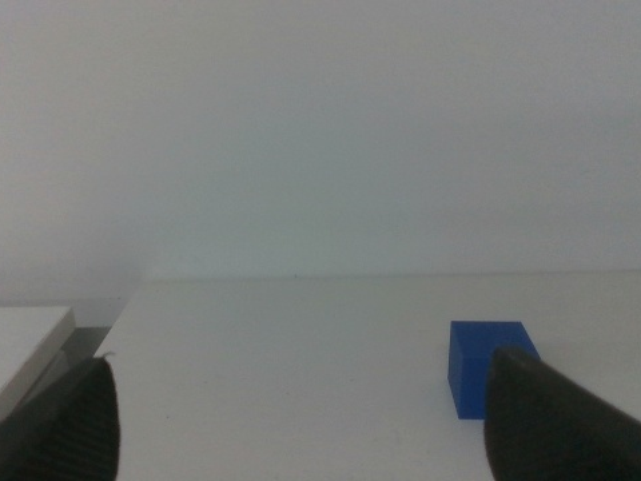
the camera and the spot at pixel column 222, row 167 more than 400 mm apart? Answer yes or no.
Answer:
yes
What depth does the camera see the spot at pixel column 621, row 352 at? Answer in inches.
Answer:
19.9 in
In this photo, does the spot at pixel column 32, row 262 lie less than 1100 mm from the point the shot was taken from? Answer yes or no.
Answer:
yes
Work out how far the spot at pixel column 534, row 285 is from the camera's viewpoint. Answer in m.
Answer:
0.621 m
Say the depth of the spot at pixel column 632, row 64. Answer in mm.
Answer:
573 mm
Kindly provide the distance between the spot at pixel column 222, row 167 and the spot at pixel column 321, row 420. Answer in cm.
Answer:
28.4 cm
